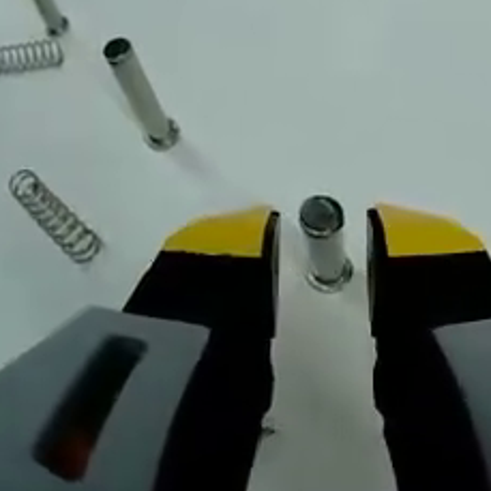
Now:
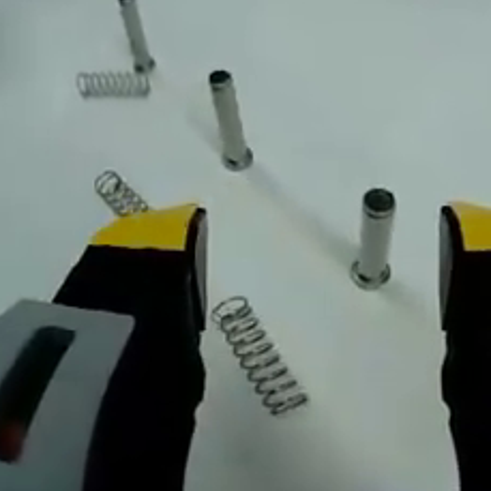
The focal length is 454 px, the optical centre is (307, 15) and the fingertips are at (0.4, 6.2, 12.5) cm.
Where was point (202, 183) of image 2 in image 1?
[126, 168]
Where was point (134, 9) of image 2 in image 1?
out of view
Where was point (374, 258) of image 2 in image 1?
[329, 263]
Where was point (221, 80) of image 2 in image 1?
[120, 52]
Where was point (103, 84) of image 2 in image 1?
[14, 58]
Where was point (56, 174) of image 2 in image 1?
out of view
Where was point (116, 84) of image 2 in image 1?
[27, 57]
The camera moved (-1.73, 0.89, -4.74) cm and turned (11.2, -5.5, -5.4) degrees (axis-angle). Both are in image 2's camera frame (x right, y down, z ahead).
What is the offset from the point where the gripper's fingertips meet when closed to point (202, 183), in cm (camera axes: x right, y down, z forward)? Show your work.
Match in image 1: (126, 168)
Lens distortion: large, but it has little effect on this depth
Corrected for the turn = (126, 168) rotated by (-11.2, 5.5, 5.4) degrees = (143, 250)
Shift in y = 250 - 183 = 67 px
Pixels from centre = 250 - 15 = 235 px
Depth = (focal length × move down - pixels from centre × move ahead) / shift = (454 × 0.89 - 235 × (-4.74)) / 67 = (404.06 - (-1113.9)) / 67 = 1517.96 / 67 = 22.7 cm
Right of the camera ≈ -5.6 cm
Down from the camera ≈ 9.0 cm
From the fingertips = (right, down, depth) - fingertips = (-5.6, 9.0, 22.7) - (0.4, 6.2, 12.5) = (-6.0, 2.8, 10.2) cm
Between the fingers? no
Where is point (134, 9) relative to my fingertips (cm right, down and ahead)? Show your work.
Match in image 1: out of view, so can't triangulate
Depth by eye ≈ 28.8 cm
Right of the camera ≈ -11.6 cm
Down from the camera ≈ -0.4 cm
From the fingertips = (right, down, depth) - fingertips = (-11.6, -0.4, 28.8) - (0.4, 6.2, 12.5) = (-12.0, -6.6, 16.3) cm
Between the fingers? no
